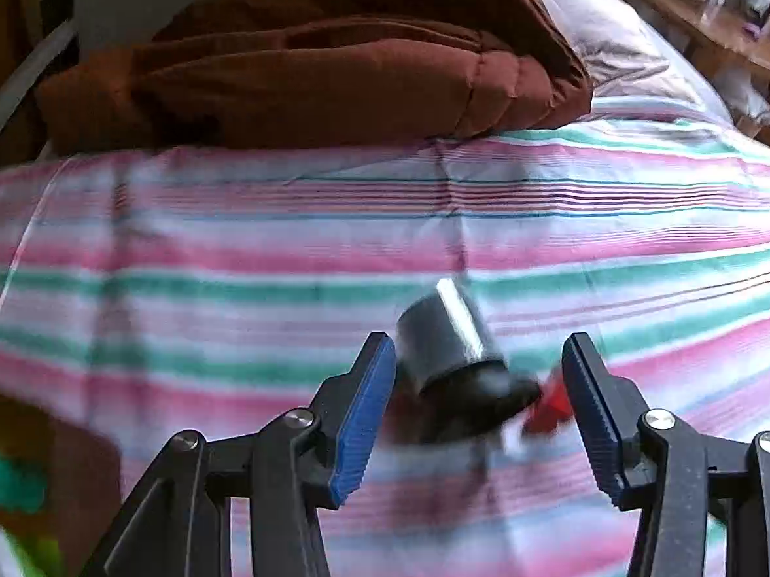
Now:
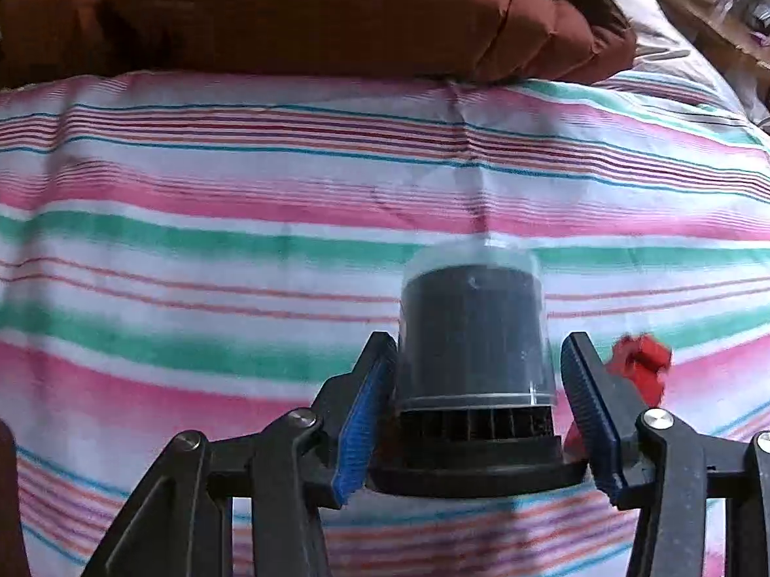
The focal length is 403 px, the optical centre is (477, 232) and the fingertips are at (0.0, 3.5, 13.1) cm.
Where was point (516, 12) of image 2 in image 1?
[482, 82]
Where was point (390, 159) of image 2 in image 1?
[391, 217]
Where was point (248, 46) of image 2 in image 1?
[270, 127]
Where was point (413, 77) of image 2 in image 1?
[407, 139]
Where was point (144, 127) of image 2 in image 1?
[193, 201]
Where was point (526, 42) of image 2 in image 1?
[493, 107]
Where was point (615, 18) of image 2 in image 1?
[574, 68]
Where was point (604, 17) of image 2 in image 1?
[563, 69]
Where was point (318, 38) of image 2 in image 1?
[325, 118]
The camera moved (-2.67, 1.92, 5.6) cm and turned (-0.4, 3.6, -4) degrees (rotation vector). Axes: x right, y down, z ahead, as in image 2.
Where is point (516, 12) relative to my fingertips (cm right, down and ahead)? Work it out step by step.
In image 1: (482, 82)
Lens distortion: too large to triangulate
Depth by eye: about 19.9 cm
Right of the camera: about 2.1 cm
Down from the camera: about -12.3 cm
From the fingertips = (right, down, depth) - fingertips = (2.1, -12.3, 19.9) - (0.0, 3.5, 13.1) = (2.1, -15.8, 6.8) cm
Between the fingers? no
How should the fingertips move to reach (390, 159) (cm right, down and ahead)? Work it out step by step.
In image 1: (391, 217)
Lens distortion: small
Without the rotation = (391, 217) rotated by (0.4, -3.6, 4) degrees = (366, 207)
Parallax in y = 207 - 159 = 48 px
Pixels from centre = 207 - 232 = -25 px
Depth = (focal length * move down - pixels from centre * move ahead) / parallax = (403 * 1.92 - (-25) * 5.6) / 48 = (773.76 - (-140)) / 48 = 913.76 / 48 = 19.0 cm
Right of the camera = (x - centre x) * depth / focal length = (390 - 477) * 19.0 / 403 = -4.1 cm
Down from the camera = (y - centre y) * depth / focal length = (159 - 232) * 19.0 / 403 = -3.4 cm
From the fingertips = (right, down, depth) - fingertips = (-4.1, -3.4, 19.0) - (0.0, 3.5, 13.1) = (-4.1, -6.9, 5.9) cm
Between the fingers? no
